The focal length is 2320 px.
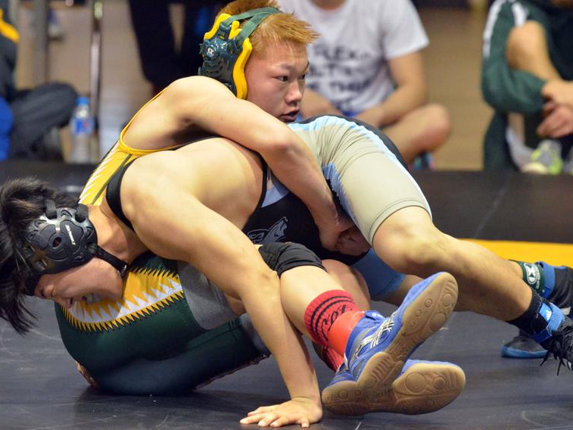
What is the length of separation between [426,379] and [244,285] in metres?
0.47

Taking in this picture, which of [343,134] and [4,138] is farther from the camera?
[4,138]

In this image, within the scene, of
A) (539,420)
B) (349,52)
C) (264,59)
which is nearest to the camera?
(539,420)

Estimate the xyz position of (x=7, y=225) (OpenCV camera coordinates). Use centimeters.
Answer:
(-58, 2, 481)

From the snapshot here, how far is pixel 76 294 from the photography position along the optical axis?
4.85 m

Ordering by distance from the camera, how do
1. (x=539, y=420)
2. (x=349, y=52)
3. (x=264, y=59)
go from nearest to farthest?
(x=539, y=420) → (x=264, y=59) → (x=349, y=52)

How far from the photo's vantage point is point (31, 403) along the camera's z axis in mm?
4778

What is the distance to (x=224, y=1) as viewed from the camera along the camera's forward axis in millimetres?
12665

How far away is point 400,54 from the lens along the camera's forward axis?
10632 mm

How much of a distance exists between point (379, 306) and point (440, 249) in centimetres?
185

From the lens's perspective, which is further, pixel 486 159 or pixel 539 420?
pixel 486 159

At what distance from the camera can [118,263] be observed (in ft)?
16.3

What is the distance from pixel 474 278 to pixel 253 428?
854 mm

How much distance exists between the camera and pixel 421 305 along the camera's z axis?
4144mm

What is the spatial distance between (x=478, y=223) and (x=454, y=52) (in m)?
12.3

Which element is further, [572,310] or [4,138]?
[4,138]

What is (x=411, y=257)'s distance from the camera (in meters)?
4.92

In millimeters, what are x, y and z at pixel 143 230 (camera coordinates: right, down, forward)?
(-290, 31, 4712)

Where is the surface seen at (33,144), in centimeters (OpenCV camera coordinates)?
(-117, -32, 1077)

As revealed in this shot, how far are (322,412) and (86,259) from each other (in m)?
0.63

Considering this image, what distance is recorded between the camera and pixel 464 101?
17.0 metres

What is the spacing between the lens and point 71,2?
13.2 m

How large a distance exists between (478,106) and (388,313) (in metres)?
10.3
